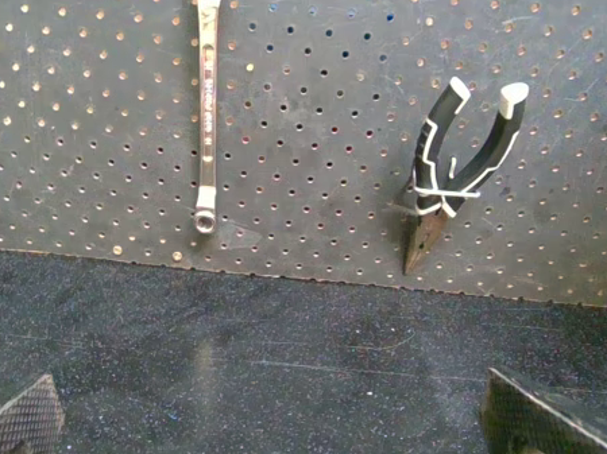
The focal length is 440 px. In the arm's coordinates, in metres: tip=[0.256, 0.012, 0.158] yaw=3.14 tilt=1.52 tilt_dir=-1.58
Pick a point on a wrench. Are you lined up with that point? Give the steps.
Wrench: at (207, 115)
Going straight down, the gripper lands: below the picture
Error right in the picture ≈ -0.052 m
Error up in the picture ≈ 0.249 m
Picture right, in the arm's axes = (cos(yaw), sin(yaw)) = (cos(3.14), sin(3.14)) = (-1.000, 0.002)
Picture up, in the arm's axes = (-sin(yaw), cos(yaw)) = (-0.002, -1.000)
Move = error right × picture right + error up × picture up = -0.052 × (-1.000, 0.002) + 0.249 × (-0.002, -1.000) = (0.052, -0.249) m
Target = tip + move = (0.256, 0.012) + (0.052, -0.249) = (0.308, -0.237) m
Length of the move = √(0.052² + (-0.249)²) = 0.254 m
Lined up (within 0.02 m)? 0.254 ≥ 0.02, so no
